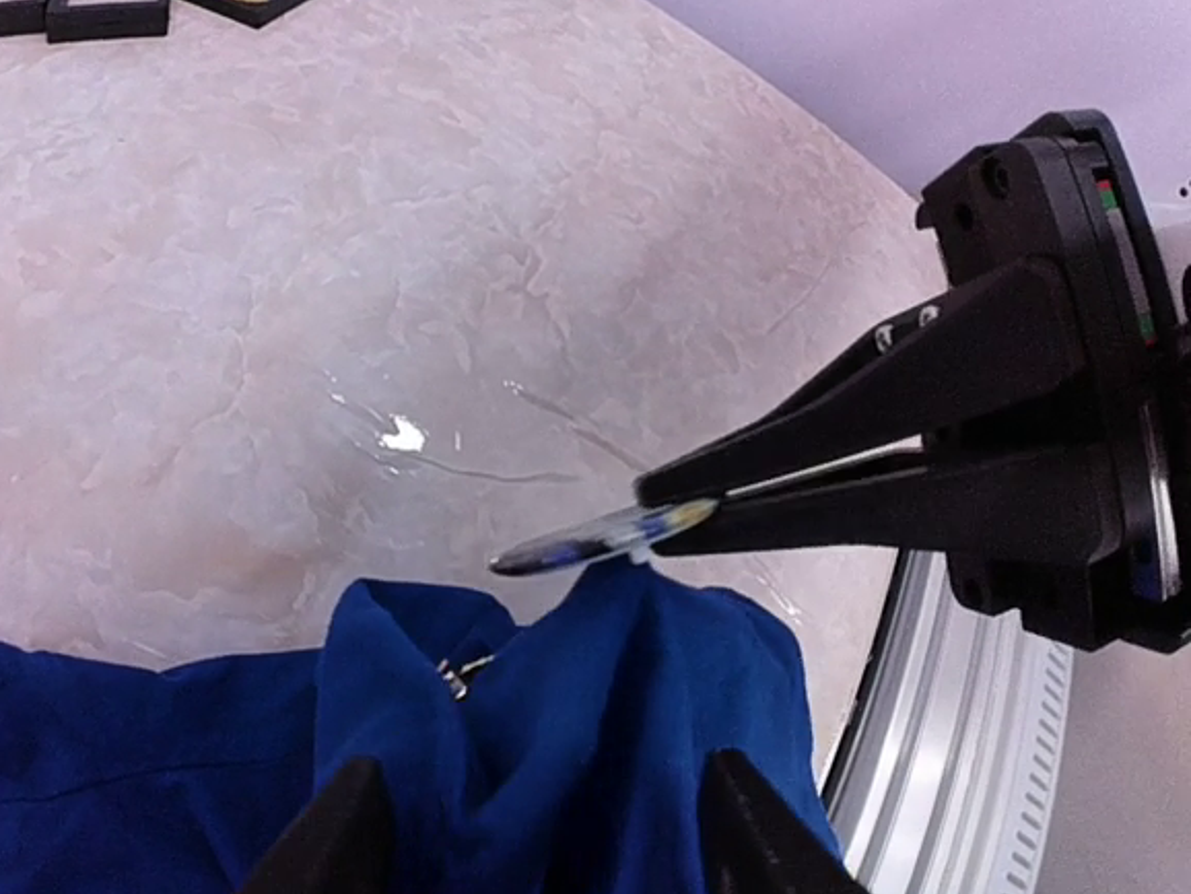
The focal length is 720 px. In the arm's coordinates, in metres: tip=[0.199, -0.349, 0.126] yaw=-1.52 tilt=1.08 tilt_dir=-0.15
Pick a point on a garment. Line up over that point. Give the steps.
Garment: pixel (52, 783)
Spot straight below the gripper: (527, 791)
Error right in the picture ~ -0.092 m
Error up in the picture ~ -0.006 m
Picture right, in the arm's axes = (cos(yaw), sin(yaw)) = (cos(-1.52), sin(-1.52)) = (0.051, -0.999)
Picture up, in the arm's axes = (-sin(yaw), cos(yaw)) = (0.999, 0.051)
Move = error right * picture right + error up * picture up = -0.092 * (0.051, -0.999) + (-0.006) * (0.999, 0.051) = (-0.011, 0.092) m
Target = tip + move = (0.199, -0.349) + (-0.011, 0.092) = (0.188, -0.257) m
Length of the move = sqrt((-0.011)**2 + 0.092**2) = 0.093 m
Already lined up (within 0.02 m)? 0.093 >= 0.02, so no
